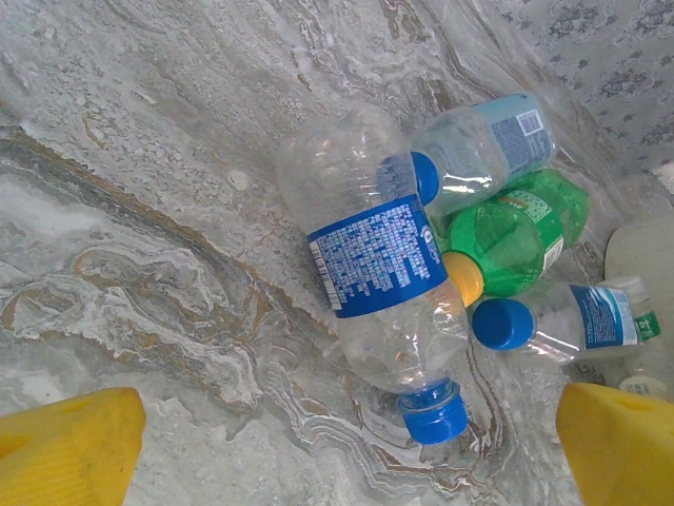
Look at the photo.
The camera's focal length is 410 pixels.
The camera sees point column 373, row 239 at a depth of 0.172 metres.
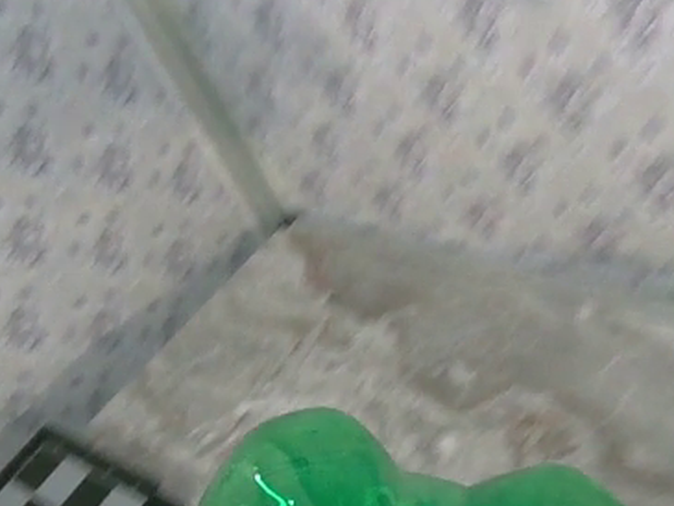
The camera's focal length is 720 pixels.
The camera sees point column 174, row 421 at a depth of 0.675 metres.
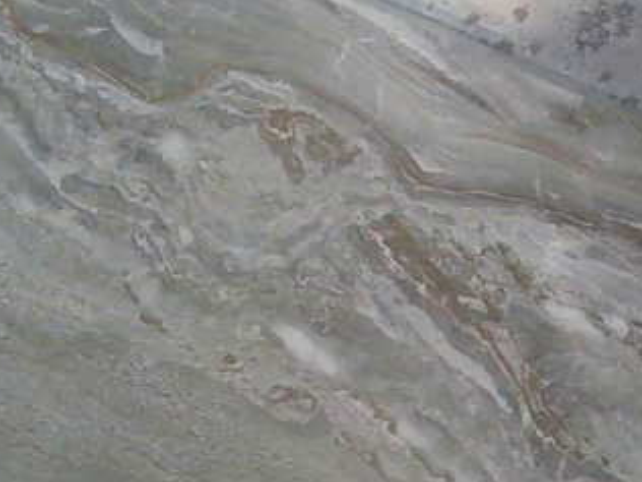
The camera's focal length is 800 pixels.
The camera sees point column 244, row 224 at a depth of 0.367 metres.
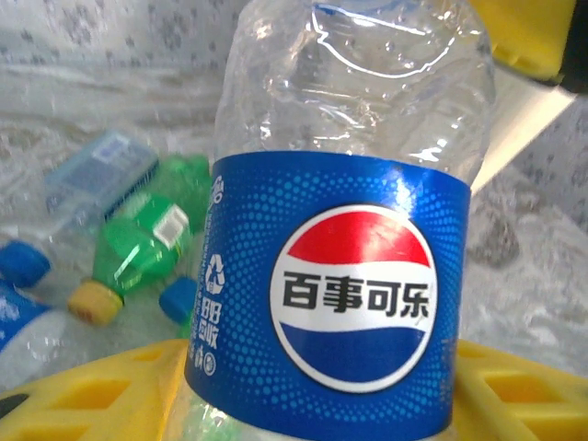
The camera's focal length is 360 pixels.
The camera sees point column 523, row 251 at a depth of 0.453 metres.
